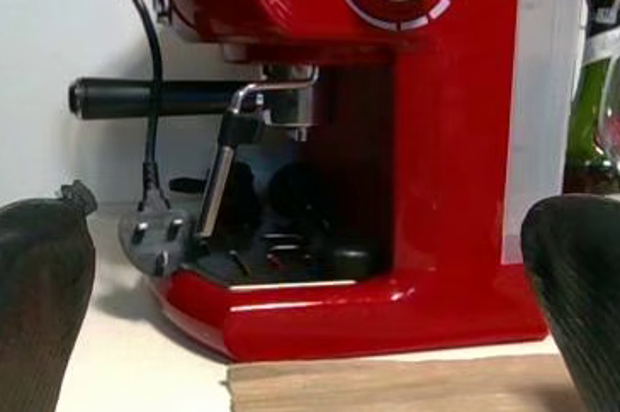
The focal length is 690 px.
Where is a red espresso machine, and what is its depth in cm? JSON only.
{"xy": [371, 89], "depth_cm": 39.3}
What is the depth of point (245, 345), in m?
0.360
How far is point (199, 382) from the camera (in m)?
0.348
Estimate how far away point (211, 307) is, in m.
0.369
